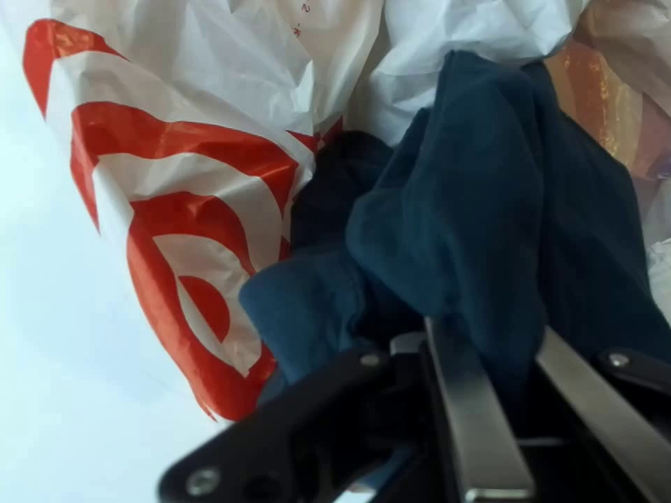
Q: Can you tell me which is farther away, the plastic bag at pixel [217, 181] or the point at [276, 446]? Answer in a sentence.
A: The plastic bag at pixel [217, 181] is the farther one.
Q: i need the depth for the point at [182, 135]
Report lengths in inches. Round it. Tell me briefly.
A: About 10 inches.
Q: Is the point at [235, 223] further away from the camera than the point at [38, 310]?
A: No
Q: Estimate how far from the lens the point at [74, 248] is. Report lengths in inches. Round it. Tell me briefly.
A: 14 inches or so.
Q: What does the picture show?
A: A gripper is at a bunched dark blue cloth, beside white plastic with red rings, on a pale surface.
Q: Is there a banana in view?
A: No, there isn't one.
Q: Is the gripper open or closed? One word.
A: Closed
